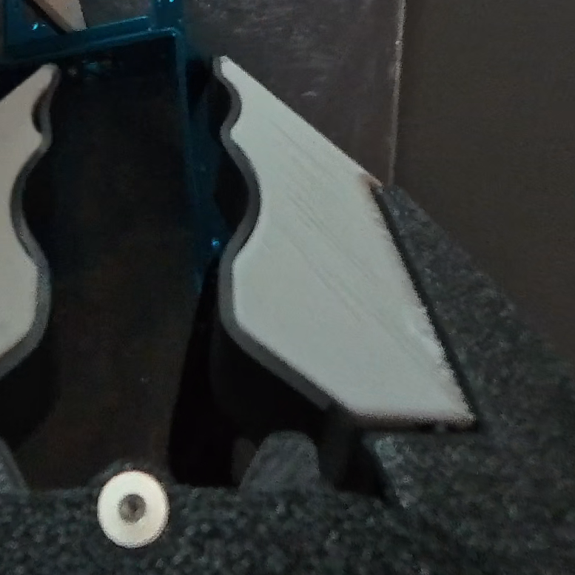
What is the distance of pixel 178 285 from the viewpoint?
158mm

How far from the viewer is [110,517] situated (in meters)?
0.06

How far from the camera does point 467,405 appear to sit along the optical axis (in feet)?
0.25

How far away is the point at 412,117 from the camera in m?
0.15

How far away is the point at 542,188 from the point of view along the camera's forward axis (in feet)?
0.47

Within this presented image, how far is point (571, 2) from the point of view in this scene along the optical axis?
0.14m

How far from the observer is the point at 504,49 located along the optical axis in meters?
0.14

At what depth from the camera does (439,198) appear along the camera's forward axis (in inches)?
5.79
